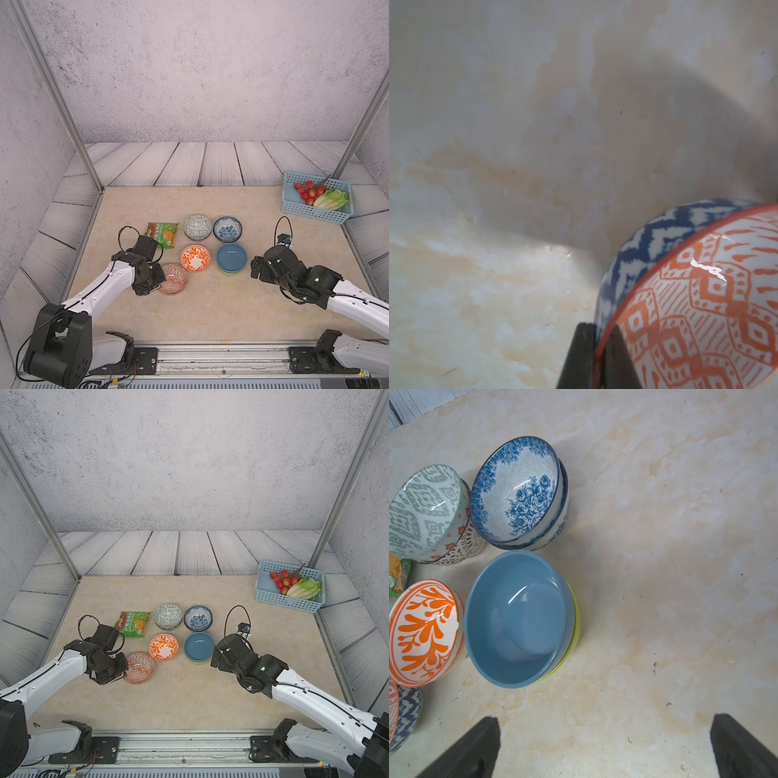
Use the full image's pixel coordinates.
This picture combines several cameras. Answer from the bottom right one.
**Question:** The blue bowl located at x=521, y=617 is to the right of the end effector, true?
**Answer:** nope

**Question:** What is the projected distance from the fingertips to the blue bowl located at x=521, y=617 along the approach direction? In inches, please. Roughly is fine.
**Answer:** 6in

